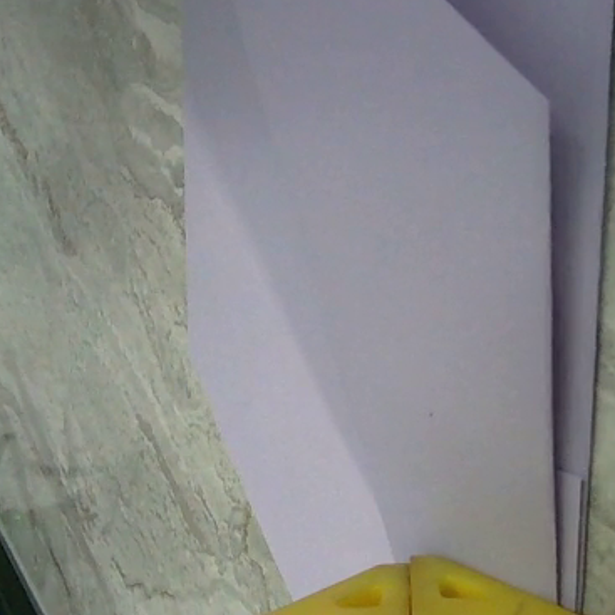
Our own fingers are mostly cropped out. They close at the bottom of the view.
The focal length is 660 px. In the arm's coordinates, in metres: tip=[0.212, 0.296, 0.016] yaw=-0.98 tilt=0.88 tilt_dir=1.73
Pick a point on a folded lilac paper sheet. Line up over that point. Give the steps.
Folded lilac paper sheet: at (371, 280)
Where the gripper would land: (433, 585)
Offset right in the image ≈ -0.007 m
Offset up in the image ≈ 0.045 m
Image right, in the arm's axes = (cos(yaw), sin(yaw)) = (cos(-0.98), sin(-0.98)) = (0.557, -0.830)
Image up, in the arm's axes = (-sin(yaw), cos(yaw)) = (0.830, 0.557)
Move = offset right * image right + offset up * image up = -0.007 * (0.557, -0.830) + 0.045 * (0.830, 0.557) = (0.033, 0.031) m
Goal = tip + move = (0.212, 0.296) + (0.033, 0.031) = (0.245, 0.327) m
Distance to move = sqrt(0.033^2 + 0.031^2) = 0.045 m
Lined up before the move (within 0.02 m)? 0.045 >= 0.02, so no
